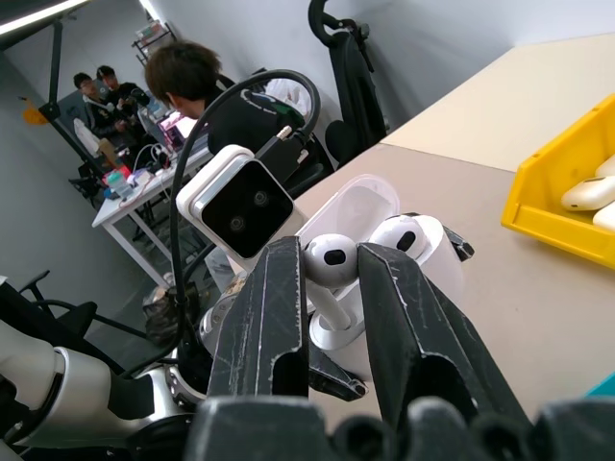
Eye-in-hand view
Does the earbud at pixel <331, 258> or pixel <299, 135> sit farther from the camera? pixel <299, 135>
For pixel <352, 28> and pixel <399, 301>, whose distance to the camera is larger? pixel <352, 28>
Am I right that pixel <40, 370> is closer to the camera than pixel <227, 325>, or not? Nope.
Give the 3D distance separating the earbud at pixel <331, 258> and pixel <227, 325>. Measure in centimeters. 4.0
